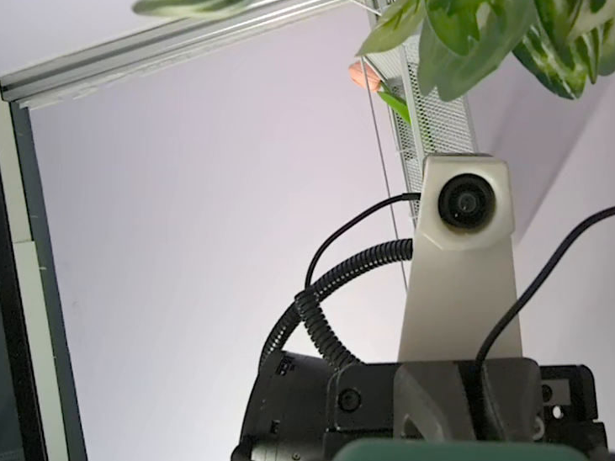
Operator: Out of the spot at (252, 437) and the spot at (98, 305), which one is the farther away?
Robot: The spot at (98, 305)
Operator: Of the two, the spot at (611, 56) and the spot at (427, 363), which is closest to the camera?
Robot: The spot at (611, 56)
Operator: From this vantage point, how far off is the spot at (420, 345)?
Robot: 0.185 metres
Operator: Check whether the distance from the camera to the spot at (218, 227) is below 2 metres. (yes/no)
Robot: Yes
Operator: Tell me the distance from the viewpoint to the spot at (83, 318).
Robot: 0.956 metres
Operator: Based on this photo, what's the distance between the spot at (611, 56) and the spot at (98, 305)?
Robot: 0.891 metres
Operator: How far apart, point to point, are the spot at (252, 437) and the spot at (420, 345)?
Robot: 0.127 metres
